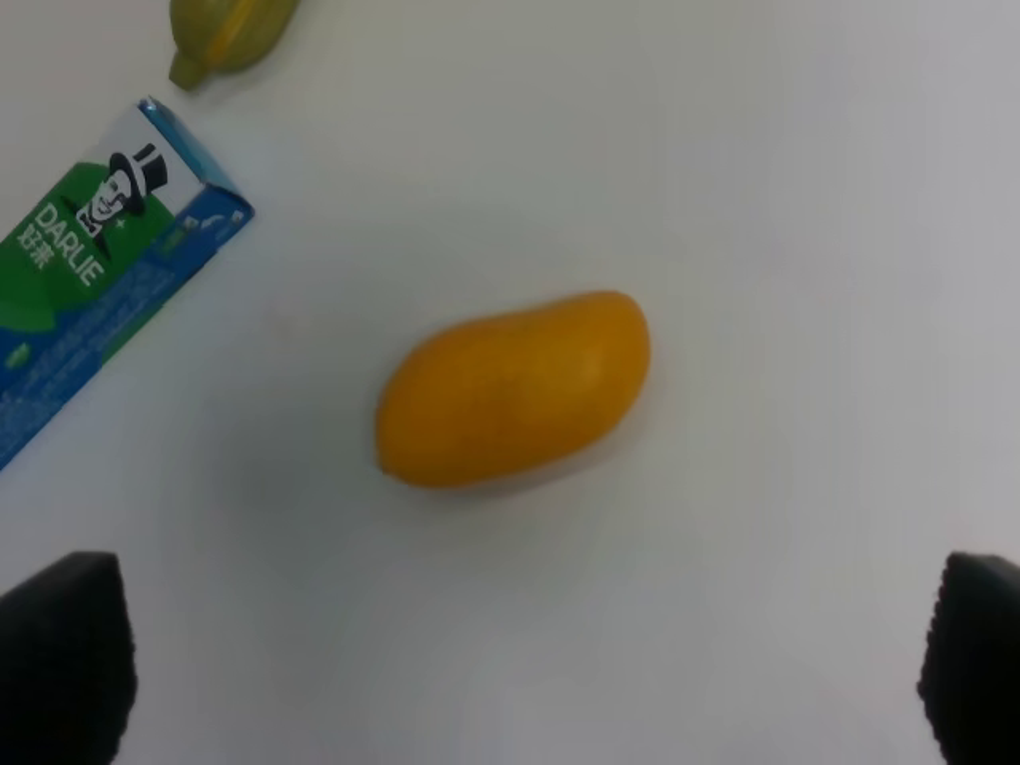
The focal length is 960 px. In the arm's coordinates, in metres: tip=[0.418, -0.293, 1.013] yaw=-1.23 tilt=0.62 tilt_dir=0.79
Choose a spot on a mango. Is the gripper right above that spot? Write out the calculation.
Mango: pixel (513, 386)
Going straight down, the gripper lands at: (724, 569)
Offset right in the picture ≈ -0.070 m
Offset up in the picture ≈ 0.068 m
Picture right, in the arm's axes = (cos(yaw), sin(yaw)) = (cos(-1.23), sin(-1.23)) = (0.334, -0.942)
Picture up, in the arm's axes = (-sin(yaw), cos(yaw)) = (0.942, 0.334)
Move = offset right * picture right + offset up * picture up = -0.070 * (0.334, -0.942) + 0.068 * (0.942, 0.334) = (0.041, 0.089) m
Target = tip + move = (0.418, -0.293) + (0.041, 0.089) = (0.459, -0.204) m
Length of the move = sqrt(0.041^2 + 0.089^2) = 0.098 m
Lined up (within 0.02 m)? 0.098 >= 0.02, so no
